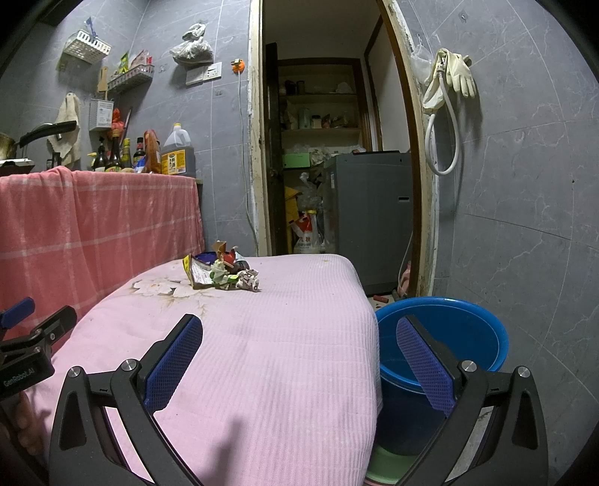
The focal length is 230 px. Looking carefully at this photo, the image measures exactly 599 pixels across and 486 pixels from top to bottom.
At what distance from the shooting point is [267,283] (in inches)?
14.78

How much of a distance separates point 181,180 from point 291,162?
1.369m

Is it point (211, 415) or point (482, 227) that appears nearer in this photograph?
point (211, 415)

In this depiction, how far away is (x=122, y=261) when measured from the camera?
41.0 cm

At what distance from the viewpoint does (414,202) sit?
0.970 meters

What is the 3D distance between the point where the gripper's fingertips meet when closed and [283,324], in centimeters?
12.4

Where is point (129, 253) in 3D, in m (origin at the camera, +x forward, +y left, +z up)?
(0.436, 0.394, -0.010)

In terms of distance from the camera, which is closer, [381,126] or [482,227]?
[482,227]

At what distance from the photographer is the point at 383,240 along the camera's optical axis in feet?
4.126

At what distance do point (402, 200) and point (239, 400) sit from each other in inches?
51.82

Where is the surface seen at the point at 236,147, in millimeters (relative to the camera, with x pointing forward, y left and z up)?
(824, 238, 404)

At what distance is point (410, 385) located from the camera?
0.232 metres

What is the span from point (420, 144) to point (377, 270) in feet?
2.493

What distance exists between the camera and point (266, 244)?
36.19 inches

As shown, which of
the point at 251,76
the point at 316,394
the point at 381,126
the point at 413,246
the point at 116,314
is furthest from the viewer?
the point at 381,126

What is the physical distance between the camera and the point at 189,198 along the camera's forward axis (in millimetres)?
728

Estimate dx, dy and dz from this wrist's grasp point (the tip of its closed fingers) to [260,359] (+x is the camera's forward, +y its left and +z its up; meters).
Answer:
(0.061, 0.035, -0.063)

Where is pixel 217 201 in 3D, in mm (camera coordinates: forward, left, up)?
(871, 318, 192)

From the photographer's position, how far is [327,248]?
67.47 inches

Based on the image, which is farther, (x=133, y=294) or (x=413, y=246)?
(x=413, y=246)

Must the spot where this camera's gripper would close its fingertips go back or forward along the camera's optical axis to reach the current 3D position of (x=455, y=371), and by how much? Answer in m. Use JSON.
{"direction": "back", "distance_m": 0.070}

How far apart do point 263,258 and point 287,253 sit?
130.4 centimetres

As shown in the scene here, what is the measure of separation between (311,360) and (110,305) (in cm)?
32.1

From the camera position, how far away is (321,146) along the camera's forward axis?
200.5cm

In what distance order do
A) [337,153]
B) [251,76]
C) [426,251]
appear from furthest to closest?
[337,153]
[426,251]
[251,76]

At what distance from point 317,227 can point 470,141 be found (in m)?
1.340

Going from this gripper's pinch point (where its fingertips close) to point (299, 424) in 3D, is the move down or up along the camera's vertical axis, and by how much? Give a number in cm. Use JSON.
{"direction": "down", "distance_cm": 9.0}
